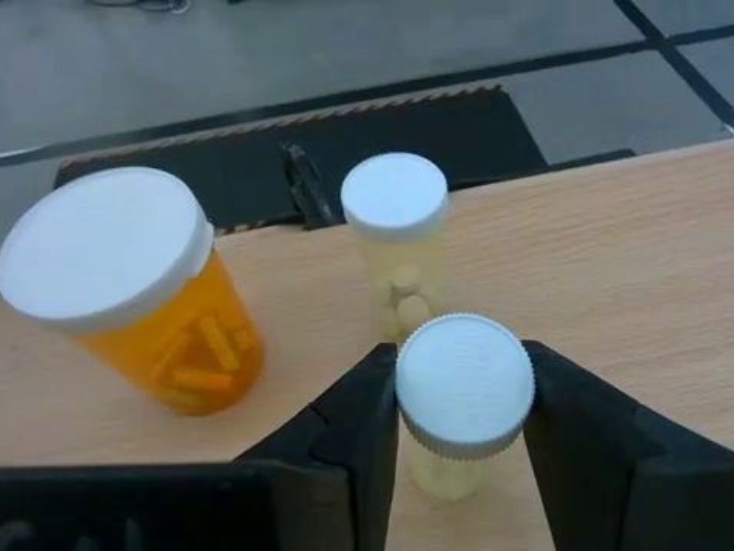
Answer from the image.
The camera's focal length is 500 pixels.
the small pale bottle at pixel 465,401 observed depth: 9 centimetres
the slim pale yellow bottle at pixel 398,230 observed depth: 12 centimetres
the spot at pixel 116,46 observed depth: 217 centimetres
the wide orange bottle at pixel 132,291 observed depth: 11 centimetres
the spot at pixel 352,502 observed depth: 6 centimetres
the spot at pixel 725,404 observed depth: 14 centimetres
